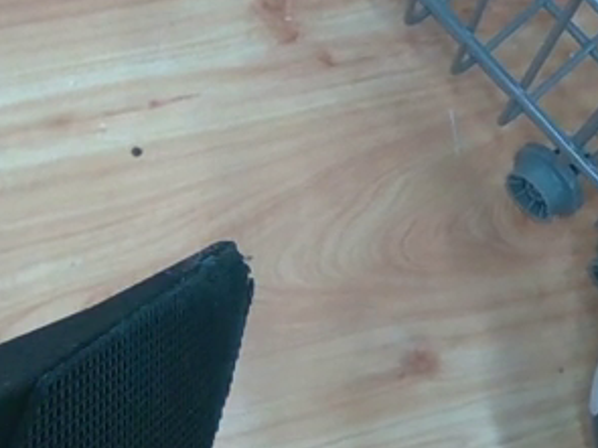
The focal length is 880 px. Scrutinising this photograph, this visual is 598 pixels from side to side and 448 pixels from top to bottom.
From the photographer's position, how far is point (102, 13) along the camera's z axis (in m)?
0.41

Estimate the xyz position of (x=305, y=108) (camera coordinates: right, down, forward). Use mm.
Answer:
(4, -51, 395)

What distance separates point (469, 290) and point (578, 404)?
0.218ft

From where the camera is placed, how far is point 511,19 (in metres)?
0.40

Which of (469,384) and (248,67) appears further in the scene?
(248,67)

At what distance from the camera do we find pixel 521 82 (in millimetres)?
391

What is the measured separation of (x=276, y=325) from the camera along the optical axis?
0.37 metres

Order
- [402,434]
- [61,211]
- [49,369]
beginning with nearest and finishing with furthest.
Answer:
[49,369] < [402,434] < [61,211]

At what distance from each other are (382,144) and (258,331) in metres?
0.10

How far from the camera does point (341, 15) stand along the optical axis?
407 millimetres

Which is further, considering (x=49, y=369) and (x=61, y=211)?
(x=61, y=211)

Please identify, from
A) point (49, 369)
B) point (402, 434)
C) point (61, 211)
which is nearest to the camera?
point (49, 369)

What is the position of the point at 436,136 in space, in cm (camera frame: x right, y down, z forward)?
(6.2, -3.9, 39.0)

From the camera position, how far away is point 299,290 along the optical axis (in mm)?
375

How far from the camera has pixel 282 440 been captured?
361mm

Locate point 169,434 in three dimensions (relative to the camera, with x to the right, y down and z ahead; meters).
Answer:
(-0.016, 0.027, 0.125)

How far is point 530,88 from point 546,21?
0.04m

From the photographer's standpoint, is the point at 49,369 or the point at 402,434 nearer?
the point at 49,369

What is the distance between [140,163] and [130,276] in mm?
48

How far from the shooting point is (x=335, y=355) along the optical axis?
1.207 ft

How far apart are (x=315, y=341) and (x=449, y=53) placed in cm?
14.4

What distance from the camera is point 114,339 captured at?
0.358ft

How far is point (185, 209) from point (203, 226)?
1.0 cm
